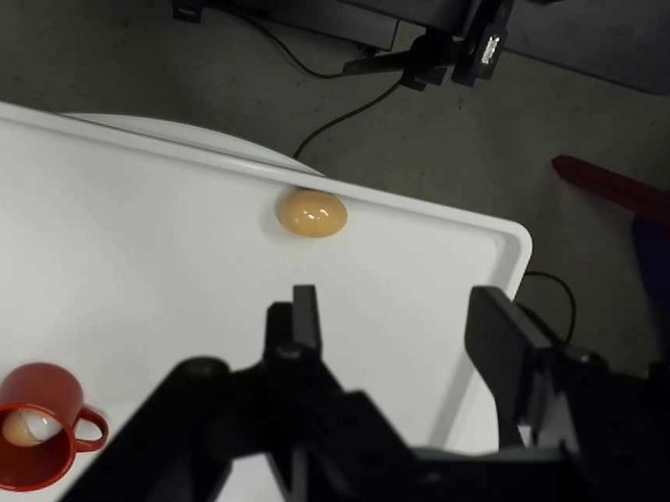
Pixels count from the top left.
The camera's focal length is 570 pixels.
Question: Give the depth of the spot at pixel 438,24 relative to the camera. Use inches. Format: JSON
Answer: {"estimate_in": 17.1}

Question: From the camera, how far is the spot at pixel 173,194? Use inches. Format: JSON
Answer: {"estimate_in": 21.1}

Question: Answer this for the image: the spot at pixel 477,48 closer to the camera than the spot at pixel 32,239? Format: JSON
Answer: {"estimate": true}

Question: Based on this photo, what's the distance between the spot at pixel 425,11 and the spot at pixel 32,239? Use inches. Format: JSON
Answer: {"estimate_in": 15.7}

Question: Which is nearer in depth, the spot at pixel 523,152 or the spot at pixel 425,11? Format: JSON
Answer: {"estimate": "spot at pixel 425,11"}

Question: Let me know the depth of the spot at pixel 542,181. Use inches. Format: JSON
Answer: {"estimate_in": 60.8}

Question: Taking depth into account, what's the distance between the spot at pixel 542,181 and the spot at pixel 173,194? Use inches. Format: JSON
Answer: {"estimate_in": 48.4}

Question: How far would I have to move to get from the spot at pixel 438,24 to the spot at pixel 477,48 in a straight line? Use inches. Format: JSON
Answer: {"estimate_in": 2.2}

